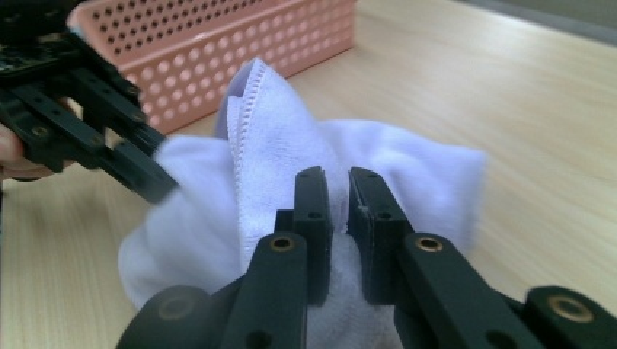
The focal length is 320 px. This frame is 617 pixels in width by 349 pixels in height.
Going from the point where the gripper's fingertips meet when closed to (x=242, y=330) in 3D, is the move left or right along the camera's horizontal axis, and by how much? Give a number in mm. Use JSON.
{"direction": "left", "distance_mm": 19}

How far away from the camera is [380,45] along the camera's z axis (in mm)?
402

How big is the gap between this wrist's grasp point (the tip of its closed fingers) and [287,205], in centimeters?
1.9

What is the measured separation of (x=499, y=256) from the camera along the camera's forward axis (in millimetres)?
206

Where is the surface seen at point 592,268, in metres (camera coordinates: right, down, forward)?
(0.176, 0.058, 0.195)

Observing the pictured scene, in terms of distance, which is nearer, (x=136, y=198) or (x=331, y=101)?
(x=136, y=198)

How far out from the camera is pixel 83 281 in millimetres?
229

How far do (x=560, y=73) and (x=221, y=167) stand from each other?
356 mm

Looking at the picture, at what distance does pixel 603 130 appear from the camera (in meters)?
0.27

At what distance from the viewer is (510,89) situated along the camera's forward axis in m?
0.32

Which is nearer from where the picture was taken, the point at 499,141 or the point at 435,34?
the point at 499,141

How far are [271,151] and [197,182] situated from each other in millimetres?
51

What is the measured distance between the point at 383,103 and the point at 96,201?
28.6cm

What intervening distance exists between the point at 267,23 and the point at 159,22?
0.690 feet

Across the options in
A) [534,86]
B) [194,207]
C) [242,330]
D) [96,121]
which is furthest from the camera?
[534,86]

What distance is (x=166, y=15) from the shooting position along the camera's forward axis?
1.431 ft

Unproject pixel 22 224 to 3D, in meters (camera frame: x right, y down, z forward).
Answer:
(-0.248, 0.044, 0.273)

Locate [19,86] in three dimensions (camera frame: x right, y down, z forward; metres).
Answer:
(-0.149, -0.045, 0.162)

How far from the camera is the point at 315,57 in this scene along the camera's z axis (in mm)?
380

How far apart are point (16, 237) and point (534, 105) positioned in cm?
47.5

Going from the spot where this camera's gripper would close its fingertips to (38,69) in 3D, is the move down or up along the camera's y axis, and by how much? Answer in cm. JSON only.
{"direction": "up", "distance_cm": 6.3}

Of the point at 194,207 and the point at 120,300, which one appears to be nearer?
the point at 194,207

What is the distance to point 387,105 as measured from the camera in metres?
0.32

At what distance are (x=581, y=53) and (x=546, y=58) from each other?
3.8cm

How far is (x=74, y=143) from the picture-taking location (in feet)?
0.52

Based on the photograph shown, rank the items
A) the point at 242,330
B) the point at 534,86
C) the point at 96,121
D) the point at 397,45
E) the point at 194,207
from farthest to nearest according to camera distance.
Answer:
the point at 397,45, the point at 534,86, the point at 96,121, the point at 194,207, the point at 242,330

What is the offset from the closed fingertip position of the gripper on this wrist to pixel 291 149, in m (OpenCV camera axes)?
(-0.016, -0.018, 0.030)
